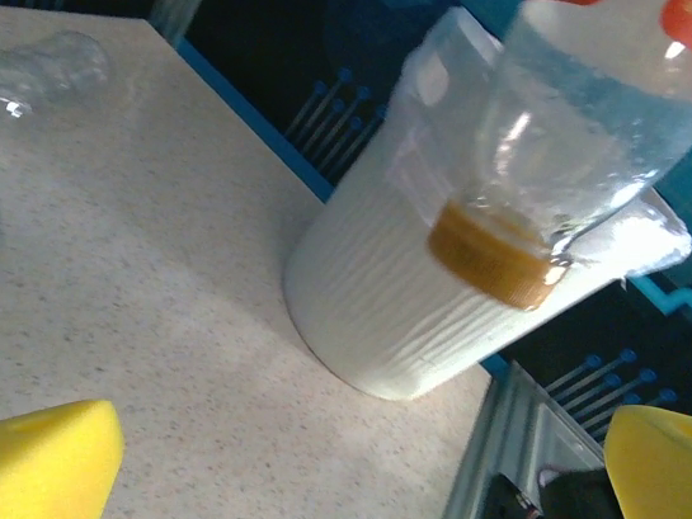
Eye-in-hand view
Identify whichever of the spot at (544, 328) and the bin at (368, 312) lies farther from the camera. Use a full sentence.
Seen from the camera, of the spot at (544, 328) and the bin at (368, 312) the further one is the spot at (544, 328).
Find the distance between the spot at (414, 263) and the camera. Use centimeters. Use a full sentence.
The spot at (414, 263) appears at a camera distance of 39.4 cm.
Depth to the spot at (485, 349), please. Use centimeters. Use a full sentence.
In this image, the depth of the spot at (485, 349) is roughly 44.9 cm.
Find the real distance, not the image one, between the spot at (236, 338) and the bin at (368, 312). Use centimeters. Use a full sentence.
The direct distance between the spot at (236, 338) and the bin at (368, 312) works out to 12.0 cm.
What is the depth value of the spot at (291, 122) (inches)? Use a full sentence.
The distance between the lens and the spot at (291, 122) is 29.2 in.
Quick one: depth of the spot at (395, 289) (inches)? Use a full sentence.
From the lens, the spot at (395, 289) is about 16.3 in away.
